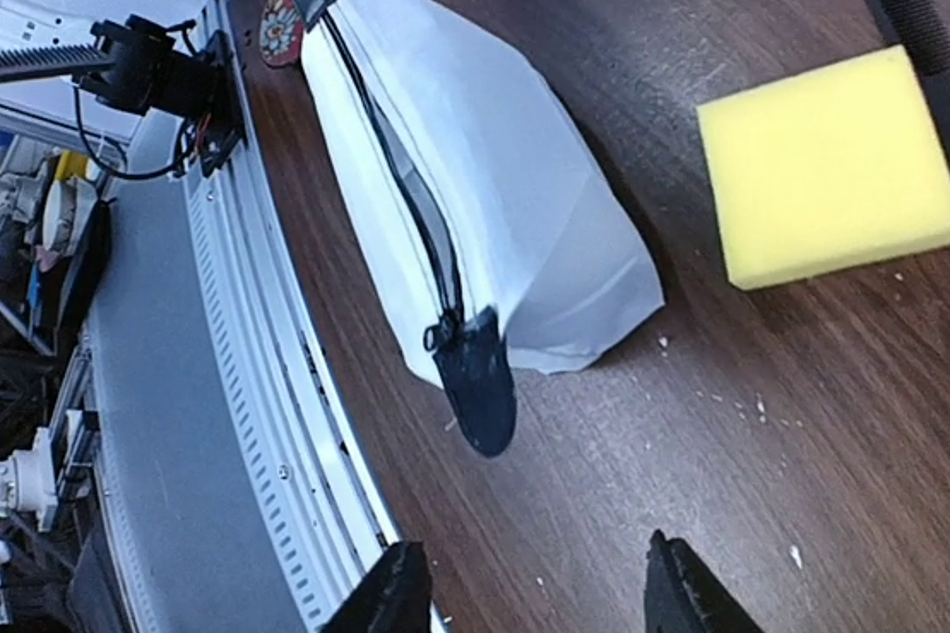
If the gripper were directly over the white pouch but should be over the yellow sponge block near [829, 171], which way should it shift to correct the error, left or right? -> right
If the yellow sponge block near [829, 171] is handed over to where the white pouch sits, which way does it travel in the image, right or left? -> left
